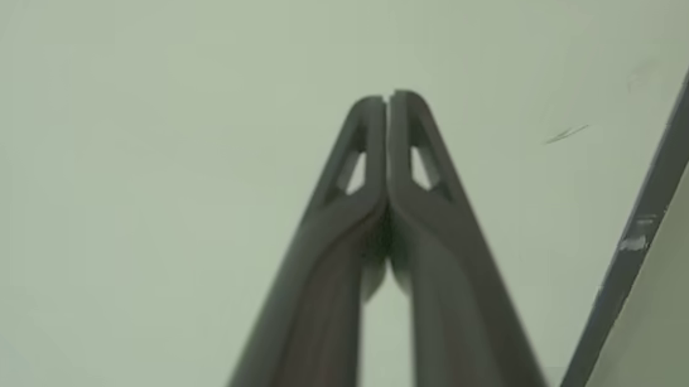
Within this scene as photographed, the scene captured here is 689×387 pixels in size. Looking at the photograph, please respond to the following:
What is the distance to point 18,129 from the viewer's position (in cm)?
60.8

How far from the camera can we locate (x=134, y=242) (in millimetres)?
710

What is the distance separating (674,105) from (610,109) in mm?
80

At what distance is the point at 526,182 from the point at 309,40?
14.25 inches

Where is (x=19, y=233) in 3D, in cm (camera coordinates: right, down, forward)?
(-33.9, 4.1, 67.6)

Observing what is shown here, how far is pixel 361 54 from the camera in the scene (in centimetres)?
62.6

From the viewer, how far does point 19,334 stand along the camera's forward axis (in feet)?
2.460

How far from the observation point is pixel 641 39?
0.649m

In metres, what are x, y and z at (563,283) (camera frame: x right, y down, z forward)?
(0.344, 0.136, 0.996)

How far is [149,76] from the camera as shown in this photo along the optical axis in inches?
23.65

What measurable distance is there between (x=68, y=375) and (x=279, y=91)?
0.439 meters

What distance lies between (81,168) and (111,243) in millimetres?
101

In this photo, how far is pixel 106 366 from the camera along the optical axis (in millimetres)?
796

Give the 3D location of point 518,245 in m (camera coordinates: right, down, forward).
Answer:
(0.249, 0.071, 0.904)

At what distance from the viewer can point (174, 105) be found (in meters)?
0.623

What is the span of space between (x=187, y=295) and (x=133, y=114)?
24.3 centimetres

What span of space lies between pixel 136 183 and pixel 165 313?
0.178 m

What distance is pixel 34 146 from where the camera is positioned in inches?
24.45
